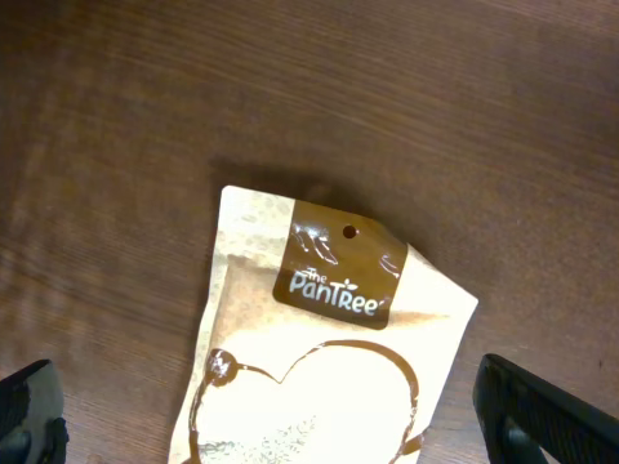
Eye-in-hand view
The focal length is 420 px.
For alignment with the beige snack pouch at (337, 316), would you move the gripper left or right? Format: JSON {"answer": "right"}
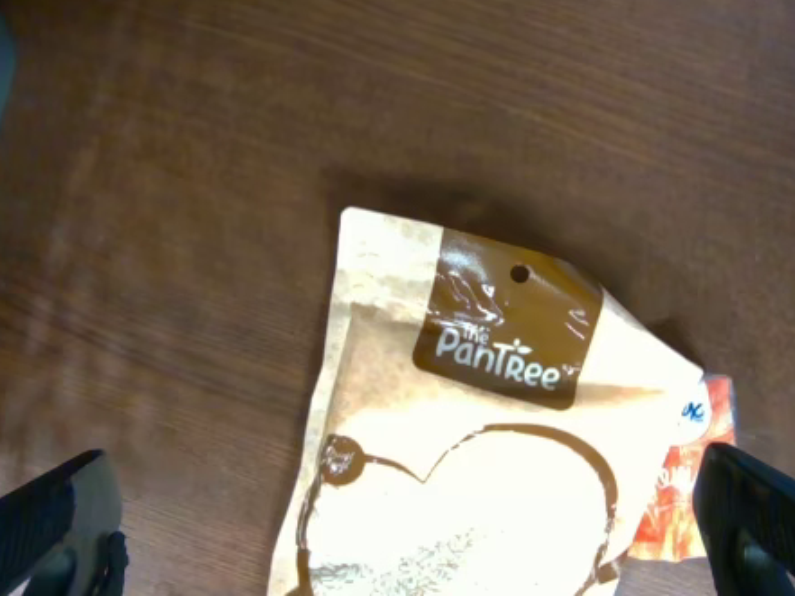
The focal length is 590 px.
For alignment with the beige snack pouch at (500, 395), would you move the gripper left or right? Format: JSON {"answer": "right"}
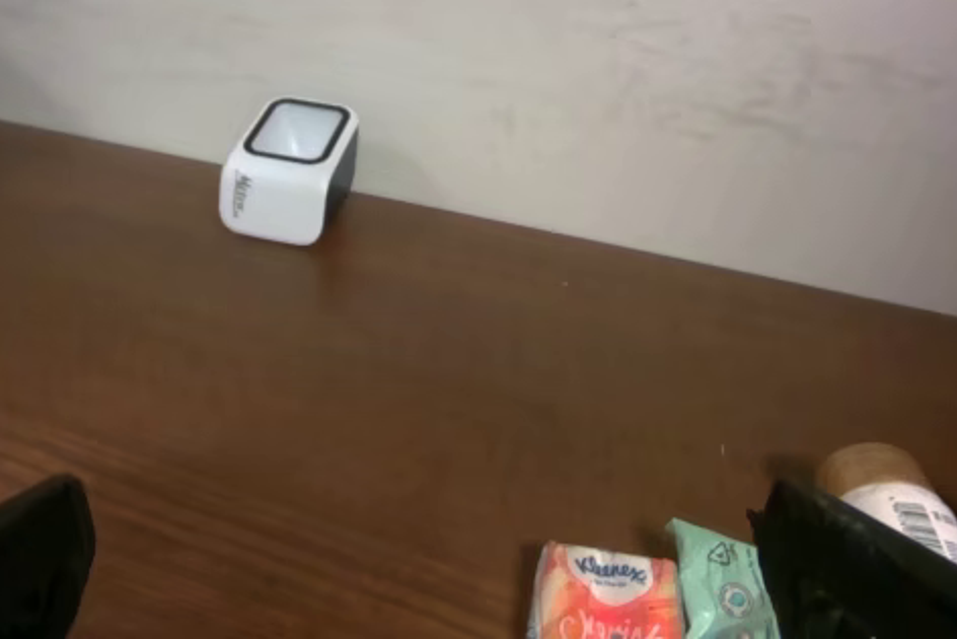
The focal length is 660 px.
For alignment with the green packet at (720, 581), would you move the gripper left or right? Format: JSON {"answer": "right"}
